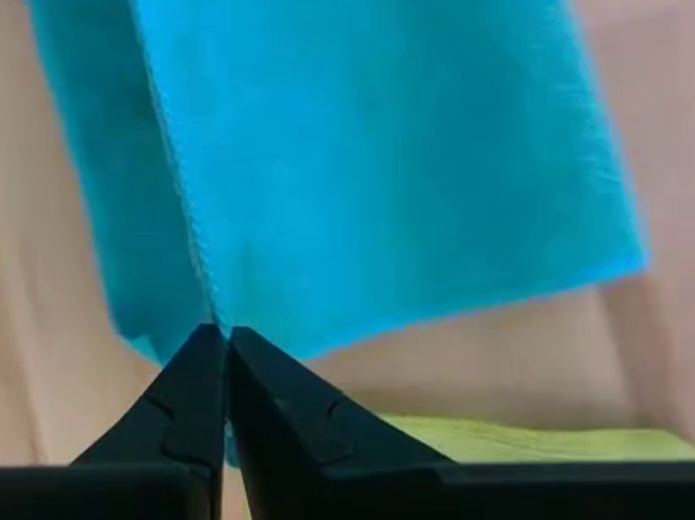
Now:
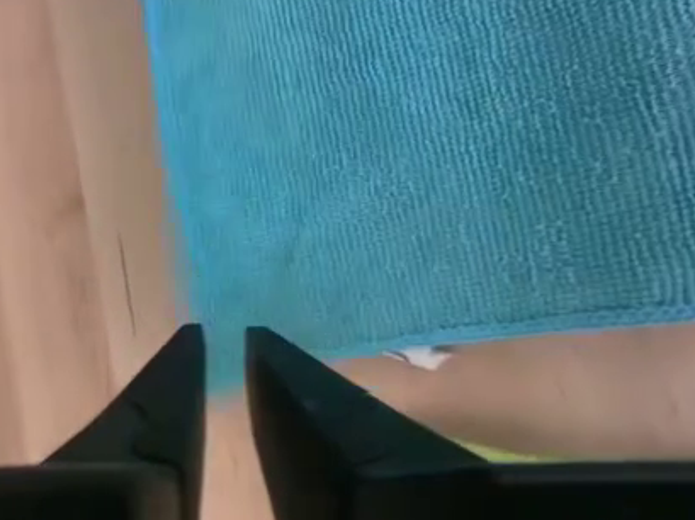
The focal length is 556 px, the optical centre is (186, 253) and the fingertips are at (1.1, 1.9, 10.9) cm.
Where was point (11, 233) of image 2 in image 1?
out of view
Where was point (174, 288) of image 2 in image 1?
[86, 290]
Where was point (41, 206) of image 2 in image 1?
out of view
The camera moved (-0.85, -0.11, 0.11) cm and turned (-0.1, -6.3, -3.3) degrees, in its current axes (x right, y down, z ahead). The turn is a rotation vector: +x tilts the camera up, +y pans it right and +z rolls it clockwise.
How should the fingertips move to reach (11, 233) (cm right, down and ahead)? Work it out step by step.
Match in image 1: out of view, so can't triangulate
Depth ≈ 21.2 cm
Right of the camera = (x - centre x) × depth / focal length = (11 - 186) × 21.2 / 556 = -6.7 cm
Down from the camera = (y - centre y) × depth / focal length = (233 - 253) × 21.2 / 556 = -0.8 cm
Offset = (right, down, depth) - fingertips = (-6.7, -0.8, 21.2) - (1.1, 1.9, 10.9) = (-7.8, -2.7, 10.3) cm
Is that point where the fingertips would close? no
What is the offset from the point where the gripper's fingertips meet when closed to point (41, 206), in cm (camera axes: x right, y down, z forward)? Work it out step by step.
Match in image 1: out of view, so can't triangulate
Depth ≈ 20.6 cm
Right of the camera = (x - centre x) × depth / focal length = (41 - 186) × 20.6 / 556 = -5.4 cm
Down from the camera = (y - centre y) × depth / focal length = (206 - 253) × 20.6 / 556 = -1.7 cm
Offset = (right, down, depth) - fingertips = (-5.4, -1.7, 20.6) - (1.1, 1.9, 10.9) = (-6.5, -3.6, 9.7) cm
Is that point where the fingertips would close? no
